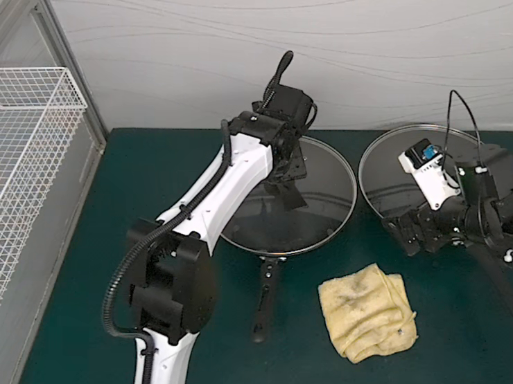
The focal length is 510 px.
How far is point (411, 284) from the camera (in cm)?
97.0
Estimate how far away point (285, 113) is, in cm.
76.2
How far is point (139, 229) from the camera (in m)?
0.560
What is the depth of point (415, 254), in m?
0.719
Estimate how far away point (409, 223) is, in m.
0.702
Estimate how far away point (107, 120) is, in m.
1.237
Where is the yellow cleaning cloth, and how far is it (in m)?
(368, 313), 0.924 m
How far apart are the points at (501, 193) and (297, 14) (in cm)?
61.0
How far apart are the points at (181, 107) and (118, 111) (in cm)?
14.8
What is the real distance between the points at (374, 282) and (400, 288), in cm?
5.0
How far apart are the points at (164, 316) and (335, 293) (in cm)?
43.2
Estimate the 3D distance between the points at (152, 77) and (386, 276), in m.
0.672
